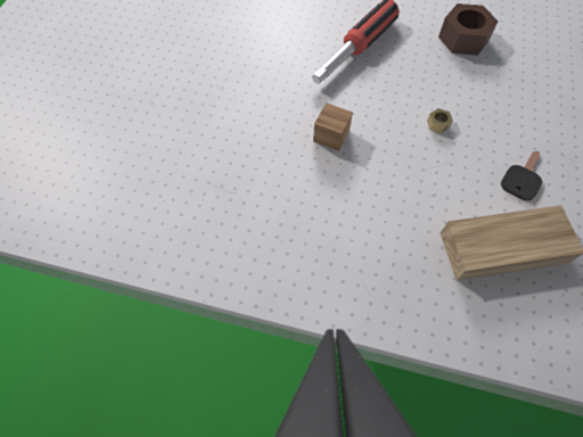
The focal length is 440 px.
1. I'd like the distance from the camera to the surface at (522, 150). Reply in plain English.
The surface at (522, 150) has a depth from the camera of 33.0 centimetres.
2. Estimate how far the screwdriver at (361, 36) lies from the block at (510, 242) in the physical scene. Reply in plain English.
The segment joining the block at (510, 242) and the screwdriver at (361, 36) has a length of 20.2 centimetres.
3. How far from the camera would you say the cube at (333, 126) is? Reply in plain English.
The cube at (333, 126) lies at roughly 31.4 centimetres from the camera.
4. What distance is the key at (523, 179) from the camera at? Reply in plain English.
The camera sees the key at (523, 179) at a depth of 31.5 centimetres.
